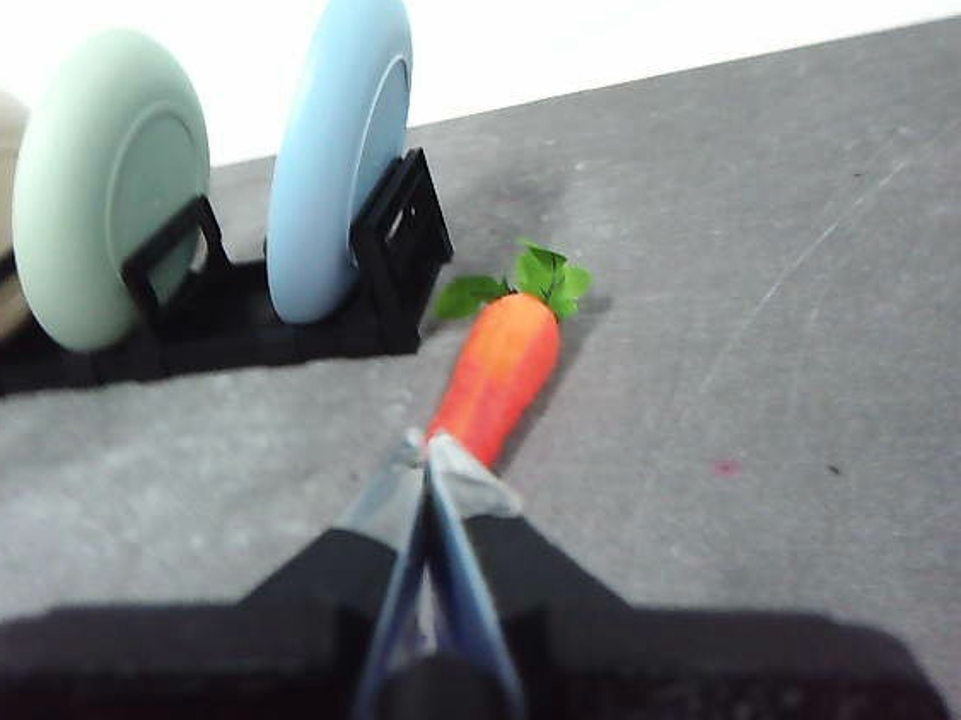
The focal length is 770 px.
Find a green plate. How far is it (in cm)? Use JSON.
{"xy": [99, 183], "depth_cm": 40.6}
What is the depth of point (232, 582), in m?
0.318
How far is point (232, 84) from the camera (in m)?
0.806
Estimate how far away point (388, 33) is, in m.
0.381
